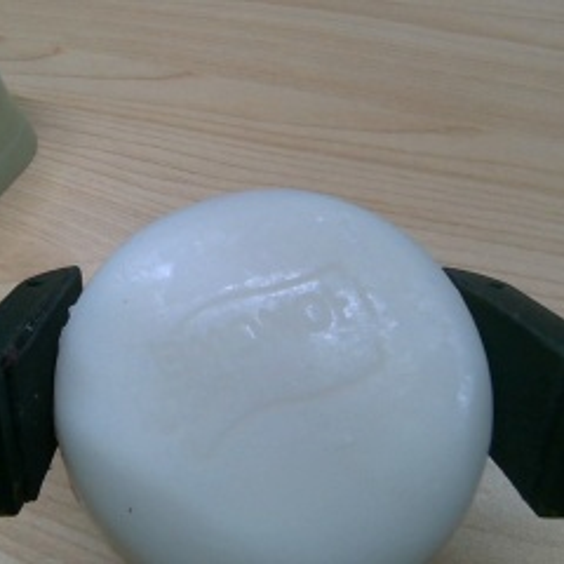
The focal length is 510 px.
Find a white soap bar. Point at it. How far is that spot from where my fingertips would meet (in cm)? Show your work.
Where the fingertips would meet: pixel (255, 321), depth ≈ 11.2 cm
White soap bar: pixel (273, 407), depth ≈ 7.0 cm
Ahead = object depth − fingertip depth = 7.0 − 11.2 = -4.2 cm
Right of the fingertips ≈ -0.1 cm
Down from the fingertips ≈ 0.9 cm
Straight-line distance = √(ahead² + right² + down²) = √((-4.2)² + (-0.1)² + 0.9²) = 4.3 cm
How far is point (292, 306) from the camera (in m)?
0.074
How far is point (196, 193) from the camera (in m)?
0.180
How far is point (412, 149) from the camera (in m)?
0.182
